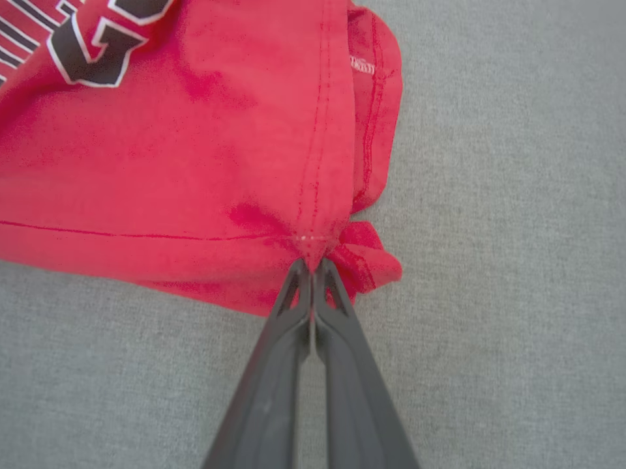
From the lens, the red jersey at (154, 170) is about sixteen centimetres away.
Point (79, 449) sits fourteen centimetres from the camera.
In this photo, of point (460, 90) and point (105, 306), the one closer to the camera is point (105, 306).
Seen from the camera, point (624, 266) lies at a depth of sixteen centimetres.
